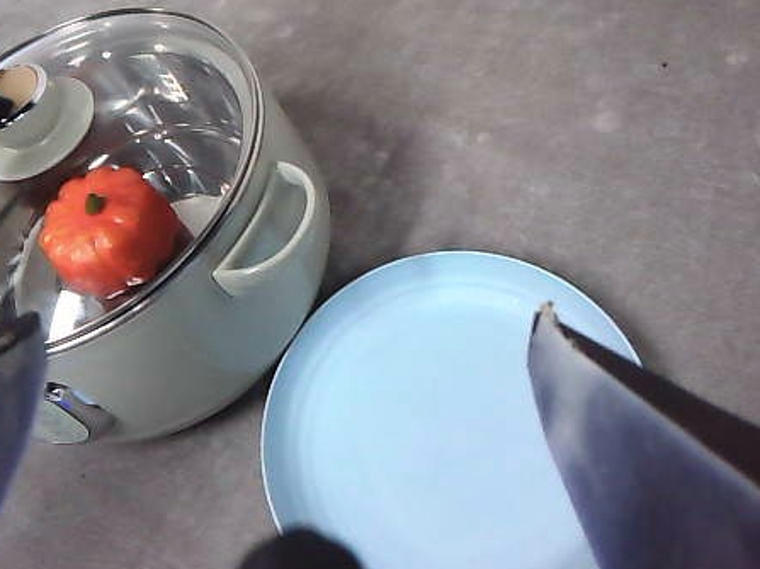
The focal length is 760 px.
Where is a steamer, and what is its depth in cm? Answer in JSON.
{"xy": [158, 291], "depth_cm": 36.2}
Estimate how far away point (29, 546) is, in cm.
46.0
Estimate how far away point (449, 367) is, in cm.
42.7
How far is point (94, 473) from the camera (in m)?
0.47
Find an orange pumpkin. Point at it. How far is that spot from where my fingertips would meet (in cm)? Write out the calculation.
Where the fingertips would meet: pixel (288, 332), depth ≈ 13.4 cm
Orange pumpkin: pixel (109, 228), depth ≈ 44.7 cm
Forward = object depth - fingertip depth = 44.7 - 13.4 = 31.3 cm
Right of the fingertips ≈ -10.5 cm
Down from the fingertips ≈ 0.0 cm
Straight-line distance = sqrt(forward^2 + right^2 + down^2) = sqrt(31.3^2 + (-10.5)^2 + 0.0^2) = 33.0 cm
